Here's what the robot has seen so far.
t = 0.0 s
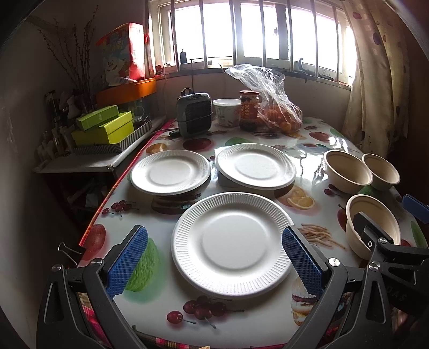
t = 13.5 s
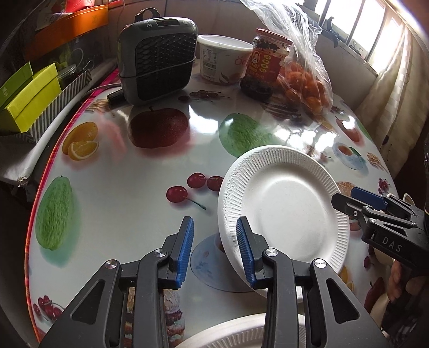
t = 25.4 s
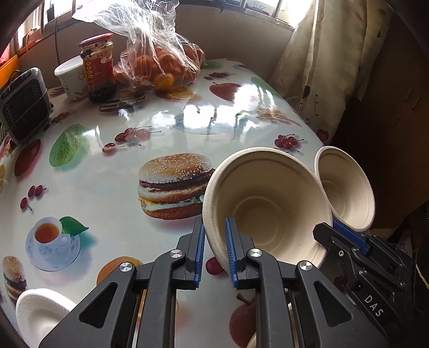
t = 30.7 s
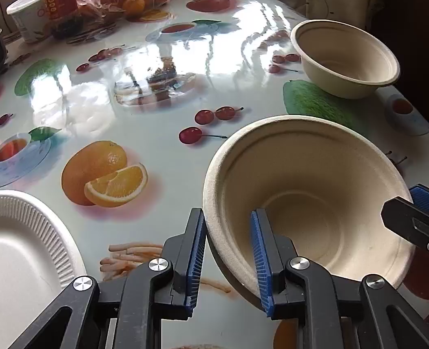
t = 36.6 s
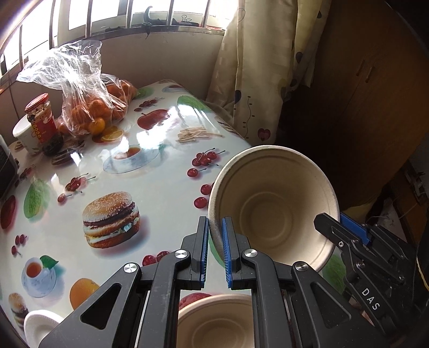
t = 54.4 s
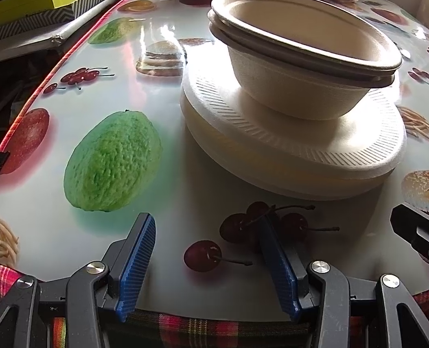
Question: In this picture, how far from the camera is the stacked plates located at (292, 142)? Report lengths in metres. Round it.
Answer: 0.13m.

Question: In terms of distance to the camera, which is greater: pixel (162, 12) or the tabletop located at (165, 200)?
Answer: Pixel (162, 12).

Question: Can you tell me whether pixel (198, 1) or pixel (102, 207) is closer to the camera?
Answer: Pixel (102, 207).

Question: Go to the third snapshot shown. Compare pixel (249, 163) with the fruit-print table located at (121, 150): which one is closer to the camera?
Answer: Pixel (249, 163).

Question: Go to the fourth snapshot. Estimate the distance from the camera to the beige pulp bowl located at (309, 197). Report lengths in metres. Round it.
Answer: 0.17m.

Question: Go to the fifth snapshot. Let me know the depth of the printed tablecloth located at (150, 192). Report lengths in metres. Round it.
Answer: 0.24m.

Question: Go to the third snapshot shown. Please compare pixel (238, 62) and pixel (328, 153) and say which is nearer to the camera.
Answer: Pixel (328, 153).

